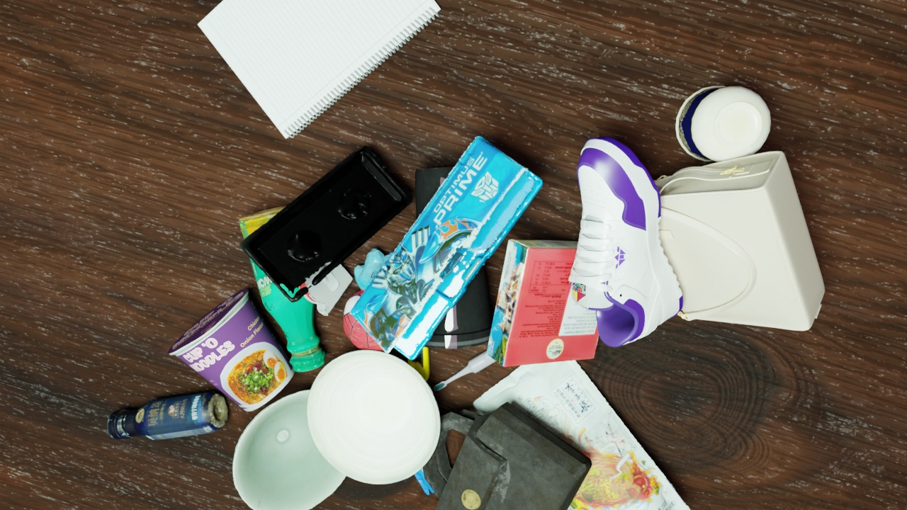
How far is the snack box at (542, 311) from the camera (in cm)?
76.7
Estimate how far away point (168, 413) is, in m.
0.868
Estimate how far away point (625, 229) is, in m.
0.657
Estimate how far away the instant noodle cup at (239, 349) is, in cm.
83.1
